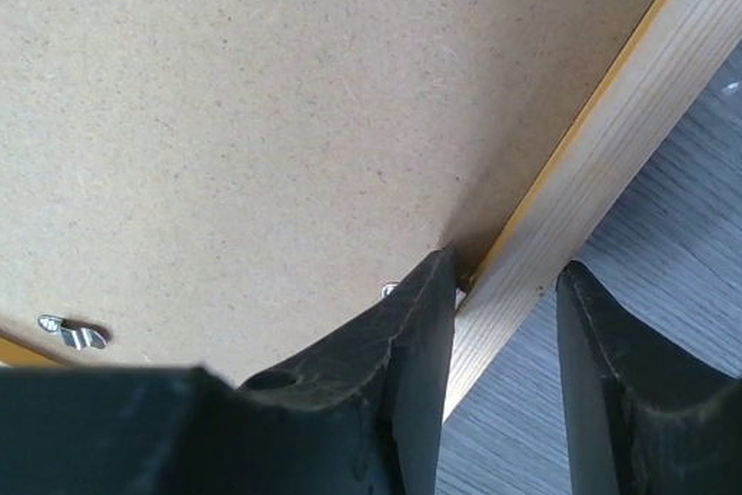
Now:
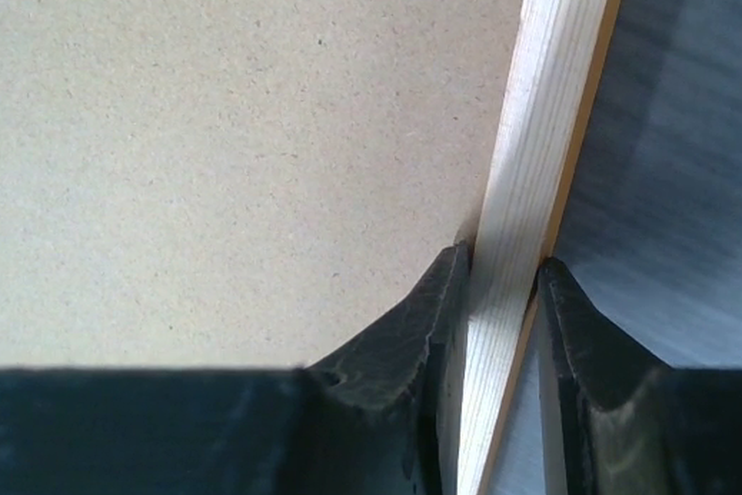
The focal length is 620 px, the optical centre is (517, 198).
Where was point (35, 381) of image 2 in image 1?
on the gripper
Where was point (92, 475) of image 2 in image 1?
on the gripper
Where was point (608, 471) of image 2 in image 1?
on the gripper
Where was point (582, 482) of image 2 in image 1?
on the gripper
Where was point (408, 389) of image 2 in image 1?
on the gripper
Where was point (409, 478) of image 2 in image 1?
on the gripper
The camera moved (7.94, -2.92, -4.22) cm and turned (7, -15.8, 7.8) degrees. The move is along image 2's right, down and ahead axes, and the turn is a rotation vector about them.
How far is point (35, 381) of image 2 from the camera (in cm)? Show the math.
In image 1: it moves with the camera, so can't triangulate
Estimated depth ≈ 3.4 cm
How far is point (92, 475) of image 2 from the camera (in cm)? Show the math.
In image 1: it moves with the camera, so can't triangulate
Estimated depth ≈ 3.1 cm
